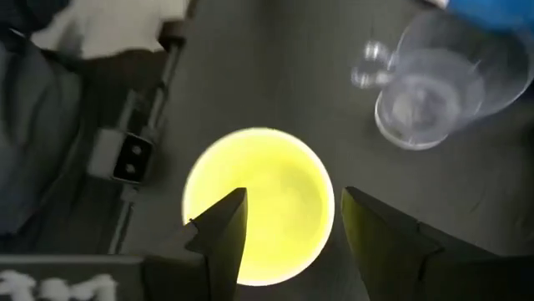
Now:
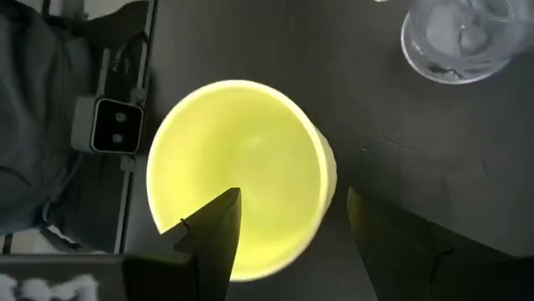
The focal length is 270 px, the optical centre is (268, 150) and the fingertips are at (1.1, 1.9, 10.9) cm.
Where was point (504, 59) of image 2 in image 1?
[445, 134]
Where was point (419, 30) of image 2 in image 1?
[388, 107]
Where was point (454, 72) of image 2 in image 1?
[413, 140]
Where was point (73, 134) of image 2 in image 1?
[93, 160]
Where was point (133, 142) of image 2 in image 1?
[141, 174]
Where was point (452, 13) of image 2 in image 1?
[409, 99]
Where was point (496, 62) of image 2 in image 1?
[441, 135]
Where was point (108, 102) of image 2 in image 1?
[130, 136]
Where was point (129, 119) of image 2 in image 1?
[142, 153]
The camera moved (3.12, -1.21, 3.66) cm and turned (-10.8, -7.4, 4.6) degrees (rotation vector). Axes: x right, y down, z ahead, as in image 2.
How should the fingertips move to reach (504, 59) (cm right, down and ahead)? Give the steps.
In image 1: (445, 134)
Lens distortion: small
Without the rotation = (445, 134) rotated by (10.8, 7.4, -4.6) degrees = (504, 59)
Shift in x = 504 - 504 = 0 px, too small to triangulate
Estimated depth ~ 15.3 cm
Right of the camera ~ 13.6 cm
Down from the camera ~ -5.2 cm
Offset = (right, down, depth) - fingertips = (13.6, -5.2, 15.3) - (1.1, 1.9, 10.9) = (12.5, -7.1, 4.4) cm
Between the fingers? no
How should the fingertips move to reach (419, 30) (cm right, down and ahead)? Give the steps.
In image 1: (388, 107)
Lens distortion: small
Without the rotation = (388, 107) rotated by (10.8, 7.4, -4.6) degrees = (434, 35)
Shift in x = 434 - 419 = 15 px
Pixels from centre = 434 - 268 = 166 px
Depth = (focal length * move right - pixels from centre * move ahead) / shift = (270 * 3.12 - 166 * 3.66) / 15 = (842.4 - 607.56) / 15 = 234.84 / 15 = 15.7 cm
Right of the camera = (x - centre x) * depth / focal length = (419 - 268) * 15.7 / 270 = 8.8 cm
Down from the camera = (y - centre y) * depth / focal length = (30 - 150) * 15.7 / 270 = -7.0 cm
Offset = (right, down, depth) - fingertips = (8.8, -7.0, 15.7) - (1.1, 1.9, 10.9) = (7.7, -8.9, 4.8) cm
Between the fingers? no
